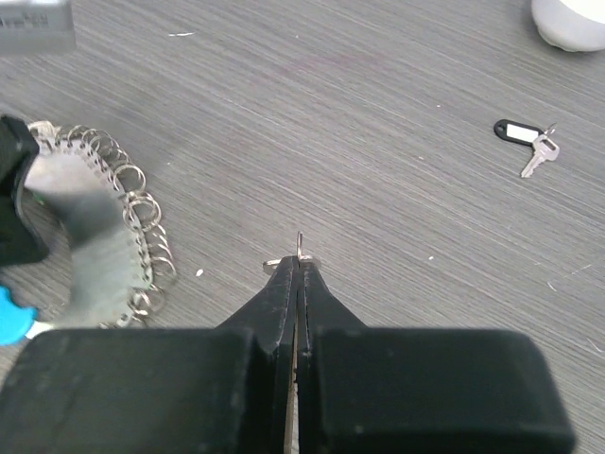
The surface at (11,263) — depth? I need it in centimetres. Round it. It's about 23 cm away.
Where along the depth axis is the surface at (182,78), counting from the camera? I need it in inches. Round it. Around 13 in.
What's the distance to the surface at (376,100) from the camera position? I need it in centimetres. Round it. Somewhere near 34 cm.
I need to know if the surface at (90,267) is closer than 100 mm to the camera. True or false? False
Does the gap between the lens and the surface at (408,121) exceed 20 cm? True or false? True
